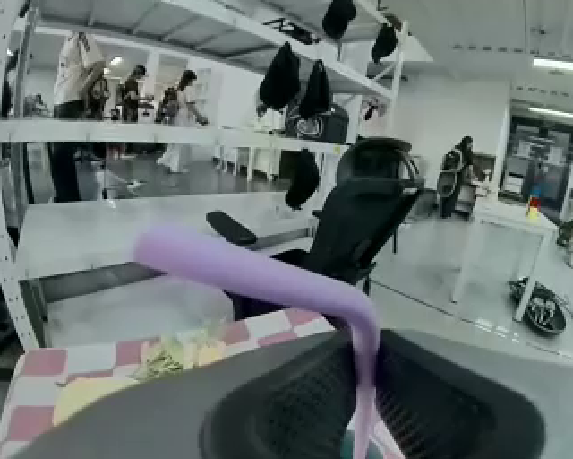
Query: Of the spot at (566, 138) and the bent lilac plastic straw at (253, 278), is the latter farther from the camera?
1: Yes
2: No
Result: 2
Query: What's the range from the camera to the spot at (432, 38)?
1: 2.7 meters
2: 1.3 meters
Result: 1
Query: Where along the depth axis is the spot at (425, 147), counting from the camera?
1: 4.1 meters
2: 2.0 meters
Result: 1
Query: Could you estimate how far the spot at (353, 38) is from the camera?
1: 1.6 meters
2: 4.5 meters
3: 2.7 meters
4: 7.4 meters
Result: 1
Query: How far away does the spot at (432, 321) sit from the point where this was shot?
1: 1.5 meters
2: 2.4 meters
3: 1.0 meters
4: 3.6 meters
Result: 1
Query: closer to camera: the spot at (213, 70) or the spot at (303, 147)?
1: the spot at (213, 70)
2: the spot at (303, 147)
Result: 2
Query: How far from the spot at (213, 70) is the bent lilac plastic straw at (253, 278)?
1: 0.7 meters
2: 5.8 meters
3: 2.8 meters
4: 1.4 meters
Result: 2
Query: How far apart are the spot at (353, 38) and the spot at (425, 147) in real space, point to point?
1: 3.2 meters
2: 2.1 meters
Result: 1
